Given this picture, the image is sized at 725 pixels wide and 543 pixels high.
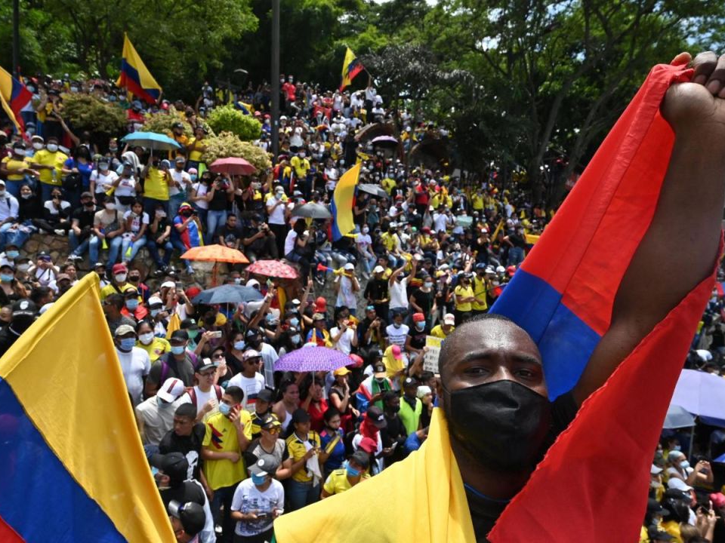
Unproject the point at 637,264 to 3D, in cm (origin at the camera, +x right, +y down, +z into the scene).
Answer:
(80, -2, 161)

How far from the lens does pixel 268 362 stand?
709 cm

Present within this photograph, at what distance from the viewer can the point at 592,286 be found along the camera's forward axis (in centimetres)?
180

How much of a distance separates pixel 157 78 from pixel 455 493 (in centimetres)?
2740

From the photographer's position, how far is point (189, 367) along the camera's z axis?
6057 millimetres

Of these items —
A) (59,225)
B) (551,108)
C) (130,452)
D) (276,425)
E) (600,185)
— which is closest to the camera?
(600,185)

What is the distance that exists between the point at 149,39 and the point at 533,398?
20.5 m

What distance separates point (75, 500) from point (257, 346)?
5024mm

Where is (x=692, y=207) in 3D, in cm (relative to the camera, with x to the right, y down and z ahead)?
(89, -17, 149)

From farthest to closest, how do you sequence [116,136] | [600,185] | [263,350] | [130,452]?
1. [116,136]
2. [263,350]
3. [130,452]
4. [600,185]

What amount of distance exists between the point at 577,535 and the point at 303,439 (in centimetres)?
463

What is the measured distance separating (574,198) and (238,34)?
2288cm

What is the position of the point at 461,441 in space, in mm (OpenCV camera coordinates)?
(295, 511, 1652)

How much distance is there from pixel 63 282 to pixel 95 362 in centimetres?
589

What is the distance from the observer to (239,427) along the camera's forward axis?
5.32m

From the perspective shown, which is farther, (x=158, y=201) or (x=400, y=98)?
(x=400, y=98)

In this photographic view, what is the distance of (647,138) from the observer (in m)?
1.65

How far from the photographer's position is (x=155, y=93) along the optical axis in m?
14.2

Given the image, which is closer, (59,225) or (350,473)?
(350,473)

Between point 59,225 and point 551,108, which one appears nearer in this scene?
point 59,225

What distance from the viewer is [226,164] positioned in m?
11.0

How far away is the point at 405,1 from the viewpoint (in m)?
40.9

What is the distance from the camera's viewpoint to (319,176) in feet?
48.5
